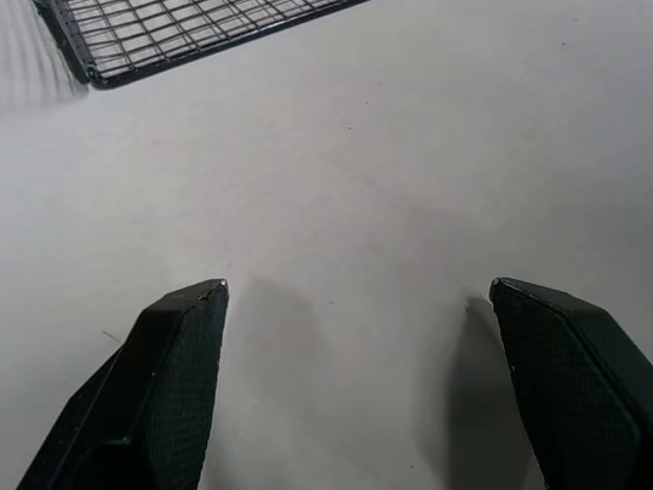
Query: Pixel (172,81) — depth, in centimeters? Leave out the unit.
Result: 16.4
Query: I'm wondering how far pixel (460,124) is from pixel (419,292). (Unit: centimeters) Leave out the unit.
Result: 6.4
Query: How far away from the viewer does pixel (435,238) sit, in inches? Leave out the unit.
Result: 4.7
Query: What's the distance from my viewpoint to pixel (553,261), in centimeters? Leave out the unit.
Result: 11.5
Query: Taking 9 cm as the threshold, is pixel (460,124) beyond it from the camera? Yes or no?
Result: yes
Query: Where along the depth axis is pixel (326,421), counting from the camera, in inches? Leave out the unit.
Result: 3.6
